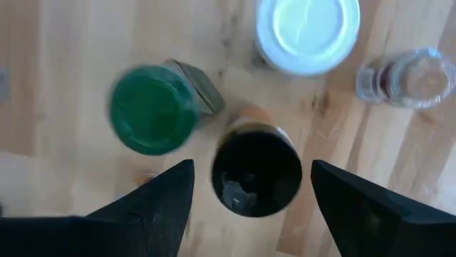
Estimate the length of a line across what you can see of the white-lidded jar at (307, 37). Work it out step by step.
Actual size ≈ 4.6 cm
Edge pixels: (256, 37), (357, 37)
Apparent size = 357 − 256 = 101 px
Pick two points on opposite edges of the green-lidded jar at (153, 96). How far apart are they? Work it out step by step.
Actual size ≈ 4.2 cm
Edge pixels: (130, 69), (188, 137)
Apparent size = √((188 − 130)² + (137 − 69)²) = 89 px
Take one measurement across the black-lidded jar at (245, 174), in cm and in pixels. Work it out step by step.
Actual size ≈ 4.3 cm
Edge pixels: (214, 190), (295, 150)
Apparent size = √((295 − 214)² + (190 − 150)²) = 90 px
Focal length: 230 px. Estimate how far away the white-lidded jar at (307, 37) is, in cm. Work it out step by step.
Distance from the camera = focal length × actual size / apparent size = 230 × 4.6 / 101 = 10.5 cm
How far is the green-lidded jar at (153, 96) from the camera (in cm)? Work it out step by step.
Distance from the camera = focal length × actual size / apparent size = 230 × 4.2 / 89 = 10.9 cm
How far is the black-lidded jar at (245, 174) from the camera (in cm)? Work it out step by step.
Distance from the camera = focal length × actual size / apparent size = 230 × 4.3 / 90 = 11.0 cm
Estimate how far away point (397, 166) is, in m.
0.217
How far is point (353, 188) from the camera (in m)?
0.075
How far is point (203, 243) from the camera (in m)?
0.245
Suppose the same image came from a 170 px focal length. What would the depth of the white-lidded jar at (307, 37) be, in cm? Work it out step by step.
Distance from the camera = focal length × actual size / apparent size = 170 × 4.6 / 101 = 7.7 cm
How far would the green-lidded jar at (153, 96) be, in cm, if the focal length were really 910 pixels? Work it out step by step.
Distance from the camera = focal length × actual size / apparent size = 910 × 4.2 / 89 = 42.9 cm
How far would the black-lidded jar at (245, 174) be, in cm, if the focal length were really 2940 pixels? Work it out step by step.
Distance from the camera = focal length × actual size / apparent size = 2940 × 4.3 / 90 = 140.5 cm
